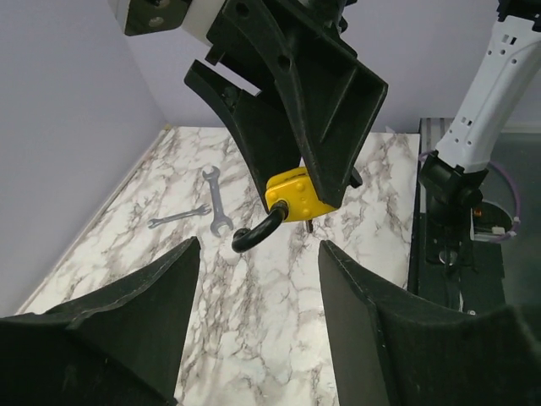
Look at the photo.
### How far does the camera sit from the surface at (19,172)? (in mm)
About 650 mm.

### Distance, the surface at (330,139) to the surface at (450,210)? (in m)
roughly 0.435 m

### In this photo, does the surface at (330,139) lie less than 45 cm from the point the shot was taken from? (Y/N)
Y

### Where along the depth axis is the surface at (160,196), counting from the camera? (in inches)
About 32.1 in.

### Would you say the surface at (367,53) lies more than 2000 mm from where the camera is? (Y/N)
N

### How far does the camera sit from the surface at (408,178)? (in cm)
Roughly 69.1 cm from the viewpoint.

